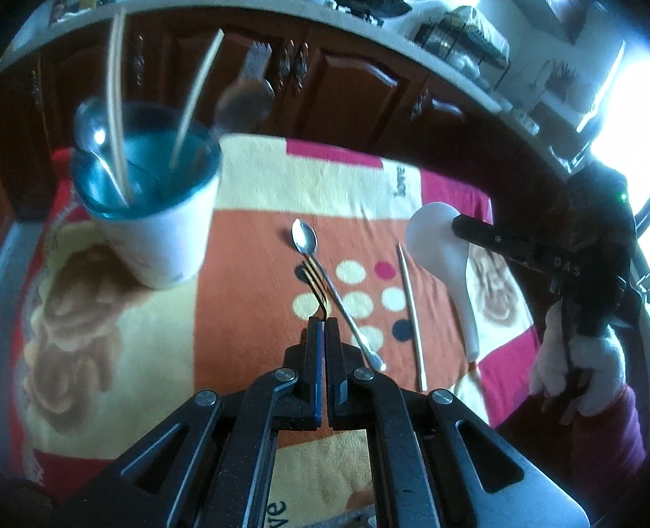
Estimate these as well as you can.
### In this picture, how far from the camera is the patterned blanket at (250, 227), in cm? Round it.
29 cm

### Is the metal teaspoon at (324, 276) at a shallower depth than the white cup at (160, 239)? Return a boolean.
false

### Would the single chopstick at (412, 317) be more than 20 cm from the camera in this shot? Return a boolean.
true

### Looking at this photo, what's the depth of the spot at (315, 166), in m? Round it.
0.34 m

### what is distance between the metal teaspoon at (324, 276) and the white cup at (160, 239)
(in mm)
180 mm

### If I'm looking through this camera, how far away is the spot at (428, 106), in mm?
683 mm

